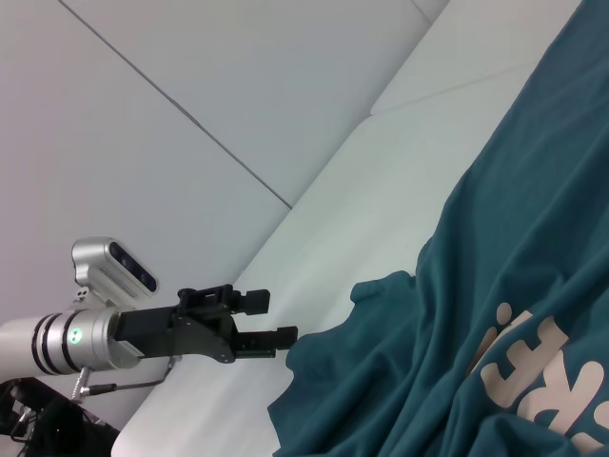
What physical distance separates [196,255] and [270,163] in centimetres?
17.9

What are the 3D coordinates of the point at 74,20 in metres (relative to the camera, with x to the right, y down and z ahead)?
(-0.310, -0.279, 0.768)

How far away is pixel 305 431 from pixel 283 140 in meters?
0.56

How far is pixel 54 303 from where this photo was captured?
776 millimetres

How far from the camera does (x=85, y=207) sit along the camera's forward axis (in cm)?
78.4

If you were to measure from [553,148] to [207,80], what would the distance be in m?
0.55

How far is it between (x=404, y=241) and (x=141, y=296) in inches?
10.48

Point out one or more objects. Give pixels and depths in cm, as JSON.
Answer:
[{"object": "shirt", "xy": [514, 267], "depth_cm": 35.2}]

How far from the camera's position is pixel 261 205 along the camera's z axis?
34.61 inches

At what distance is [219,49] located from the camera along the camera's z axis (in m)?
0.84

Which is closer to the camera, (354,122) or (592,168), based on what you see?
(592,168)

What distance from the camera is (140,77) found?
803mm

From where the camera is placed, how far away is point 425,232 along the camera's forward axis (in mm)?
508

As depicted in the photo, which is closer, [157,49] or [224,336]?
[224,336]

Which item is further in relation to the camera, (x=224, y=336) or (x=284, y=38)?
(x=284, y=38)

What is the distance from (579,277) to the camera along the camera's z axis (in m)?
0.31

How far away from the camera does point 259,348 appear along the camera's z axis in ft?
1.74

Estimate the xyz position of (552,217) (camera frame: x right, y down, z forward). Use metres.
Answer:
(0.151, -0.009, 0.361)
